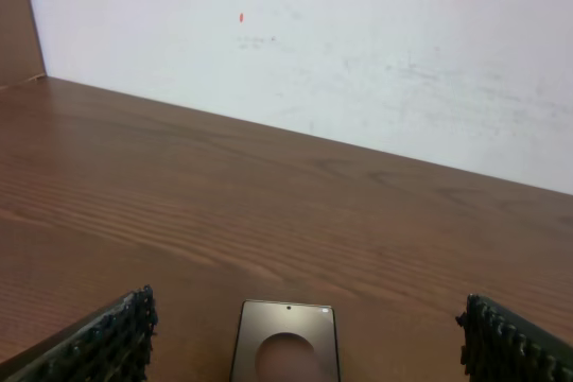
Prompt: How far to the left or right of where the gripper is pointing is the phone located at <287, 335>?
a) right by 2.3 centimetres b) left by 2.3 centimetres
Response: b) left by 2.3 centimetres

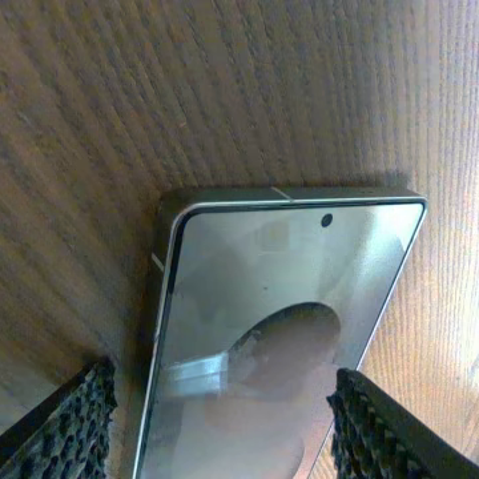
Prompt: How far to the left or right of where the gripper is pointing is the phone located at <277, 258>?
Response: Right by 1.2 centimetres

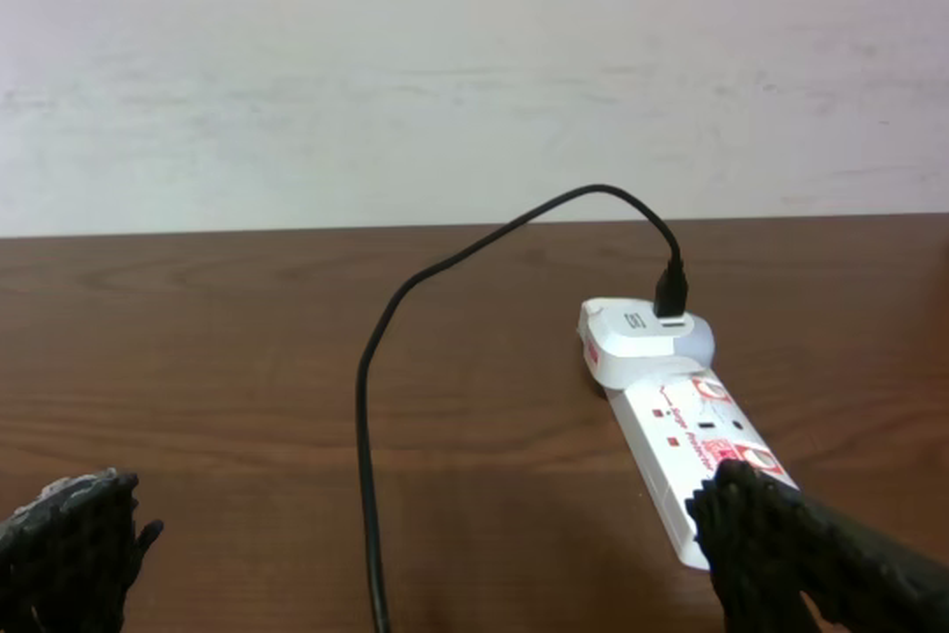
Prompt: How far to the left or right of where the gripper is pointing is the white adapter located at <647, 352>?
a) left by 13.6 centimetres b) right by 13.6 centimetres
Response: b) right by 13.6 centimetres

